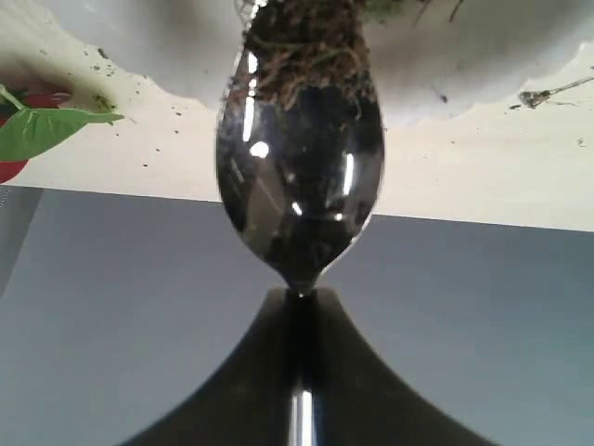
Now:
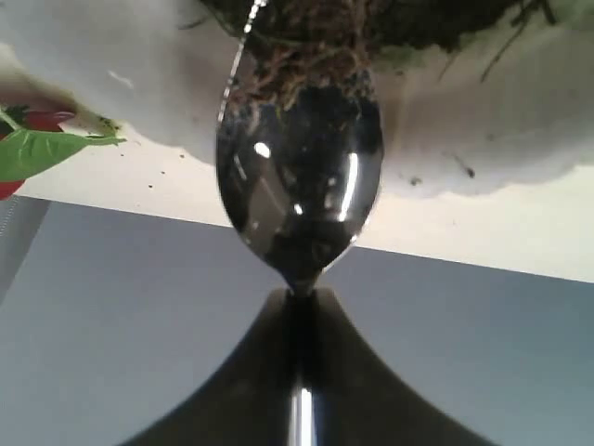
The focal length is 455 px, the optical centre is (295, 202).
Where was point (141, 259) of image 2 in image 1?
[138, 243]
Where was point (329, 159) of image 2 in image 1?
moved
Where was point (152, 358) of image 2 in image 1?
[156, 336]
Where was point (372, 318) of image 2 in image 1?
[366, 283]
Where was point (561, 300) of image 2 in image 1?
[544, 253]
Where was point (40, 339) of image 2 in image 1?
[44, 327]
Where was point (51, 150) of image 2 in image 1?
[53, 129]
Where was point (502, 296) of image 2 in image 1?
[488, 253]
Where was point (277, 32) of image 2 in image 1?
moved
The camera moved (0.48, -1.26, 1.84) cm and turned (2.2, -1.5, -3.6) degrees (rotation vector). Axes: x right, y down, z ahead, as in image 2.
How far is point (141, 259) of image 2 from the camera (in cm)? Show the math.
In image 1: (138, 243)
Lens distortion: small
Corrected for the turn = (138, 243) rotated by (-2.2, 1.5, 3.6) degrees = (148, 251)
Disparity in y = 251 - 259 = -8 px, too small to triangulate
Depth by eye: about 80.3 cm
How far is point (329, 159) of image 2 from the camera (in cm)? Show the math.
In image 1: it moved, so can't triangulate
Depth by eye: about 10.3 cm
